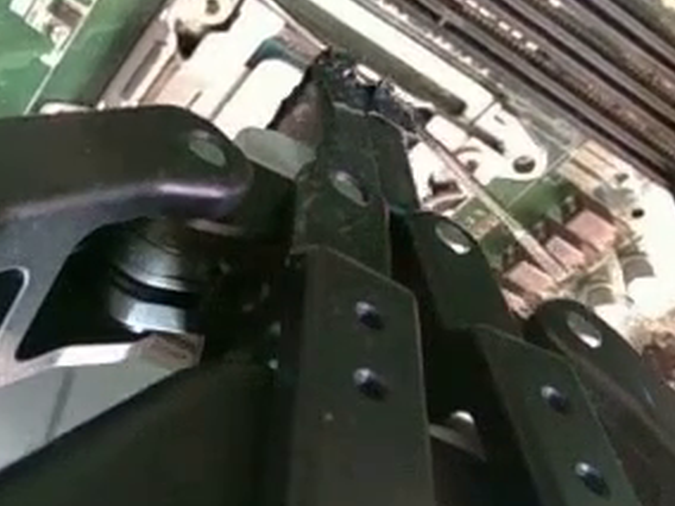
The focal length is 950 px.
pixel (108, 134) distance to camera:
102 mm
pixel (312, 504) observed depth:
68 mm
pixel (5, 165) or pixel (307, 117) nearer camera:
pixel (5, 165)
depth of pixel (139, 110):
108 mm
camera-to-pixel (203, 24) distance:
194 mm
